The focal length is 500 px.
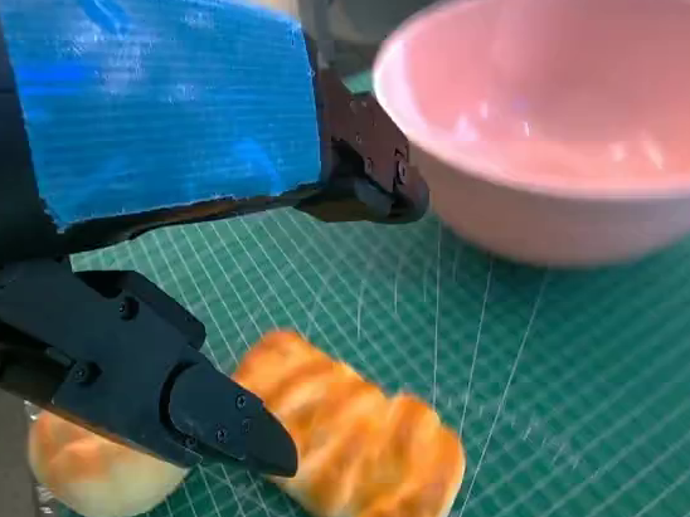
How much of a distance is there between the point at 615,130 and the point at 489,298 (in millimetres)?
144

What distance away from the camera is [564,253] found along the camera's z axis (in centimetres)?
23.7

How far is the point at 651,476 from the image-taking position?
0.21 metres

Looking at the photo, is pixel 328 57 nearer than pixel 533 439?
No

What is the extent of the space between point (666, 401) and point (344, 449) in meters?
0.15

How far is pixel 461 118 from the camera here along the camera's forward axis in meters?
0.33

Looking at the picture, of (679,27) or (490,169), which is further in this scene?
(679,27)

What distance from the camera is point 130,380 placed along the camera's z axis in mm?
80

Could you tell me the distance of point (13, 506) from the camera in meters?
0.23

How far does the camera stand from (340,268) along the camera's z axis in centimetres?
30.7

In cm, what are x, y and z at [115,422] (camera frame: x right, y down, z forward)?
(-3.7, 2.6, 7.8)

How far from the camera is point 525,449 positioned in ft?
0.73

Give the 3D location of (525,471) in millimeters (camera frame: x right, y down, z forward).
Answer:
(79, 94, 218)

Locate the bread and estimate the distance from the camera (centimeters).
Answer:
(358, 450), 19.1 centimeters

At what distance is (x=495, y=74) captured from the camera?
1.076 ft

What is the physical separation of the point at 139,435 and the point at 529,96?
0.33 metres

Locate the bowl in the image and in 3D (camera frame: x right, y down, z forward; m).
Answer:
(565, 150), at (0.148, -0.072, 0.336)

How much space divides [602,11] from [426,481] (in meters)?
0.29
